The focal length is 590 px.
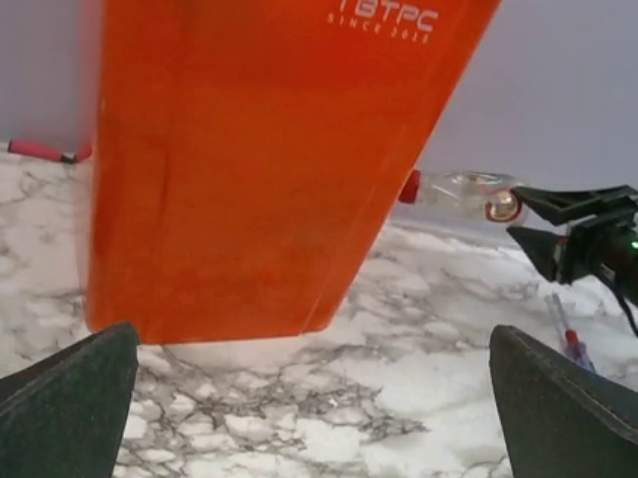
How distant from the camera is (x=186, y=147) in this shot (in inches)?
15.51

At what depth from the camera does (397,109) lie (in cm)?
42.8

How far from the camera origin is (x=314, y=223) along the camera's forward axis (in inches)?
18.83

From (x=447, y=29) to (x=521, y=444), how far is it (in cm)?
33.3

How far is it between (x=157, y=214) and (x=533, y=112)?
20.78 inches

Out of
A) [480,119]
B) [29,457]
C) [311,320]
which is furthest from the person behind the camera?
[480,119]

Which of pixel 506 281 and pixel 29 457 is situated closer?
pixel 29 457

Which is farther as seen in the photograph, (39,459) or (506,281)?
(506,281)

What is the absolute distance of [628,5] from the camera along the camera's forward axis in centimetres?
67.8

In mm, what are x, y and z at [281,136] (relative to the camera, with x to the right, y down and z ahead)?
(-26, -70, 410)

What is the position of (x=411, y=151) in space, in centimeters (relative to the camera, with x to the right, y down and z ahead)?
(7.2, -6.8, 46.5)

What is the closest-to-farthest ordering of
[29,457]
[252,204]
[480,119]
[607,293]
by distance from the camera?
[29,457] < [252,204] < [480,119] < [607,293]

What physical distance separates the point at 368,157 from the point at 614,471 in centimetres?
38.1

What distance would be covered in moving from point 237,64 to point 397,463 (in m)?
0.34

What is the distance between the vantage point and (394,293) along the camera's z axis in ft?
2.22

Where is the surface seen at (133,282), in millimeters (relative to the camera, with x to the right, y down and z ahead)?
(-143, 34, 461)

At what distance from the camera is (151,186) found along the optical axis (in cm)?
40.7

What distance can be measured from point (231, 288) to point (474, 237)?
45.4 cm

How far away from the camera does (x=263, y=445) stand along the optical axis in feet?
1.52

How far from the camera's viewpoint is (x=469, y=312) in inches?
27.20

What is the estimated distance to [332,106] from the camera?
1.334 ft

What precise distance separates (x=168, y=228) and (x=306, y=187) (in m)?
0.11

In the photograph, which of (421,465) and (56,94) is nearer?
(421,465)
